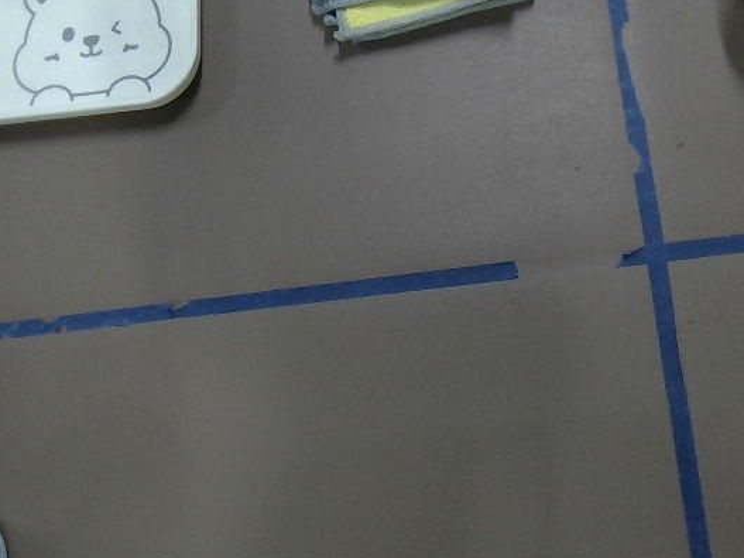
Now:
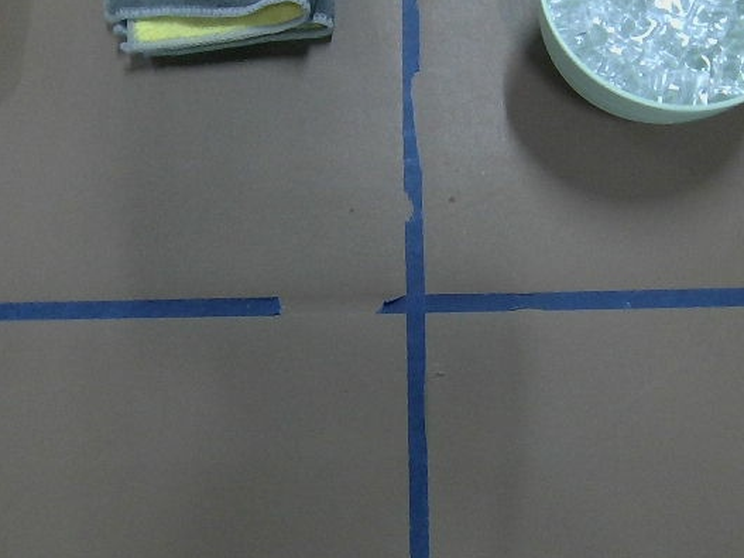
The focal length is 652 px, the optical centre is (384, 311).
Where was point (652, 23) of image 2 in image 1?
out of view
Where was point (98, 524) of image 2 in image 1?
[368, 494]
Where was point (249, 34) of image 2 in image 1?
[457, 6]
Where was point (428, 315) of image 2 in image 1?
[671, 264]
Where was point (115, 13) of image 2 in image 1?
[323, 4]
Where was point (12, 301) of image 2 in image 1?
[258, 290]
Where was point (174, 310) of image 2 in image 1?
[413, 283]
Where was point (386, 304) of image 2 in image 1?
[625, 257]
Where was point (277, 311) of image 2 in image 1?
[515, 275]
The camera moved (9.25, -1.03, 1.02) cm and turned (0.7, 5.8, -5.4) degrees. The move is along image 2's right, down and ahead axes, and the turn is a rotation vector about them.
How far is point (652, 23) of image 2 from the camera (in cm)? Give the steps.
Same point in image 1: out of view, so can't triangulate
Estimated depth ≈ 33.8 cm
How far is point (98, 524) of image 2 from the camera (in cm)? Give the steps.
Same point in image 1: (368, 494)
Lens distortion: small
Corrected for the turn = (368, 494) rotated by (-0.7, -5.8, 5.4) degrees = (284, 499)
Parallax in x = 284 − 98 = 186 px
Pixels from centre = 284 − 384 = -100 px
Depth = (focal length × move right − pixels from centre × move ahead) ÷ parallax = (652 × 9.25 − (-100) × 1.02) ÷ 186 = (6031 − (-102)) ÷ 186 = 6133 ÷ 186 = 33.0 cm
